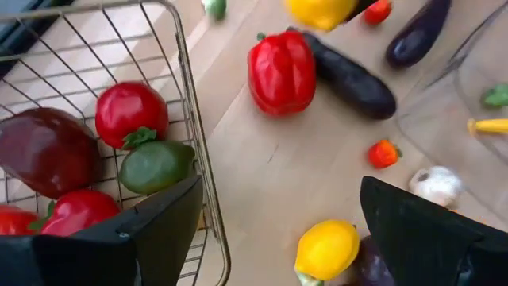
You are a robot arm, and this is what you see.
If a laser pointer held at the small red pepper near column 281, row 59 put its dot on the green fruit near column 157, row 164, in which direction across the image was it shining, right or left?

left

Which vertical edge of the picture, right or left, is furthest from the green fruit near column 157, row 164?

right

If y increases upward from the bottom of the image, is the y of the small red pepper near column 281, row 59 minus the y of the yellow fruit near column 329, row 245 negative or positive?

positive

